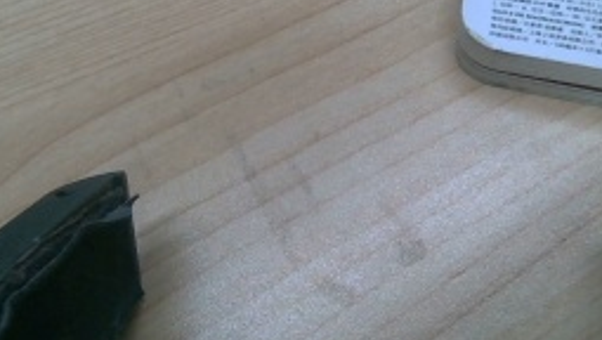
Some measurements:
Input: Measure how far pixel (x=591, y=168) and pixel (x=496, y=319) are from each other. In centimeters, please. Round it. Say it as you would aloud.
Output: four centimetres
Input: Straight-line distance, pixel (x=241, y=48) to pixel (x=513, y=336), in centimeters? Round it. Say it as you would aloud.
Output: nine centimetres
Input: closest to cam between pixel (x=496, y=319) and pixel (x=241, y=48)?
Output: pixel (x=496, y=319)
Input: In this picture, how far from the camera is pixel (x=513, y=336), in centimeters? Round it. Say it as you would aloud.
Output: nine centimetres
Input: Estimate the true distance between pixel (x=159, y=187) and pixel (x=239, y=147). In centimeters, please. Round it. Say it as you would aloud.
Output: two centimetres
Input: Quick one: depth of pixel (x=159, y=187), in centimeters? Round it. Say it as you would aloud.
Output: eleven centimetres
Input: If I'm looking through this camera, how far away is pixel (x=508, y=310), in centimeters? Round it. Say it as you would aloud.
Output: nine centimetres
